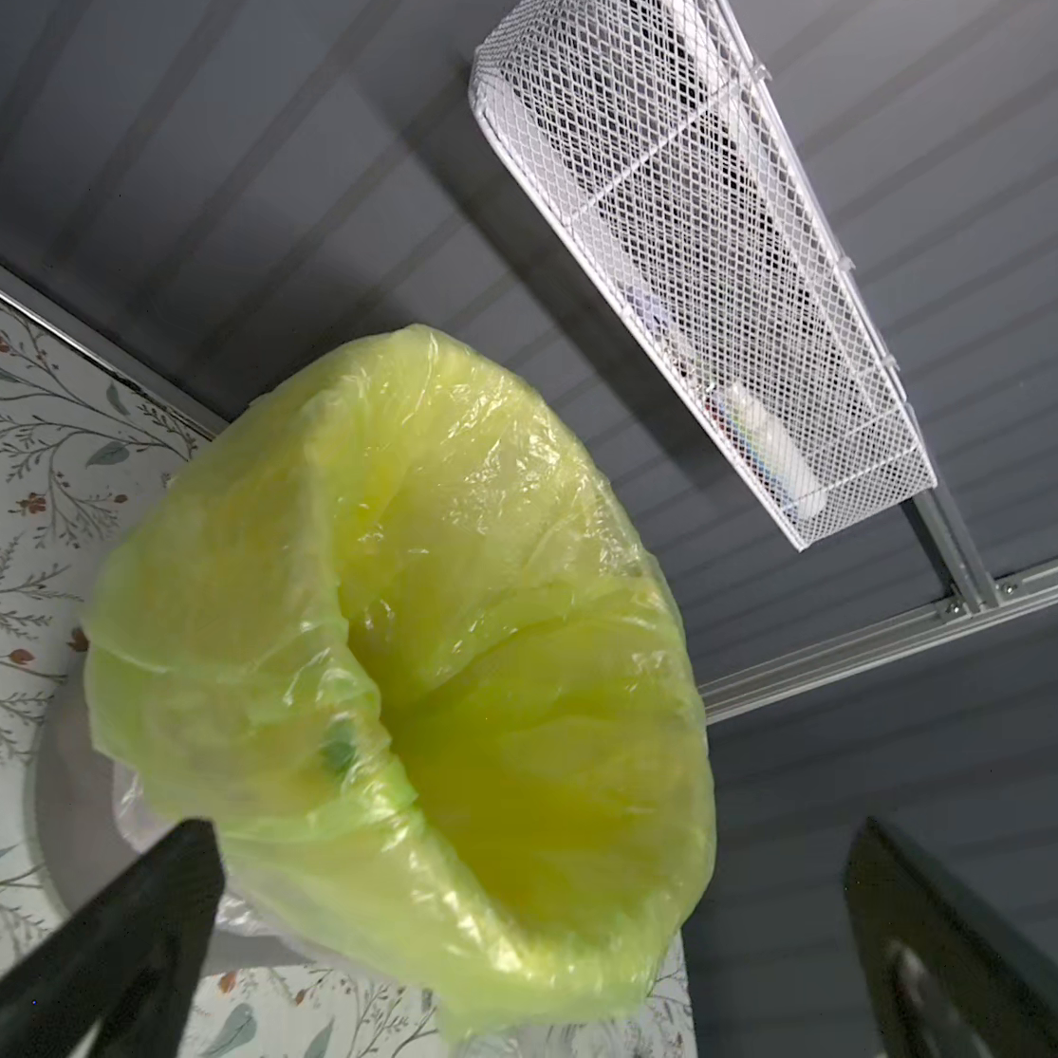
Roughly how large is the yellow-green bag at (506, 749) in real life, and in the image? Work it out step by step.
Actual size ≈ 25.9 cm
Endpoints: (194, 462), (685, 915)
Size in the image = √((685 − 194)² + (915 − 462)²) = 668 px
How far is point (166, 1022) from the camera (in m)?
0.082
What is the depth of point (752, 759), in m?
0.861
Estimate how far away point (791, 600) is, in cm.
77.9
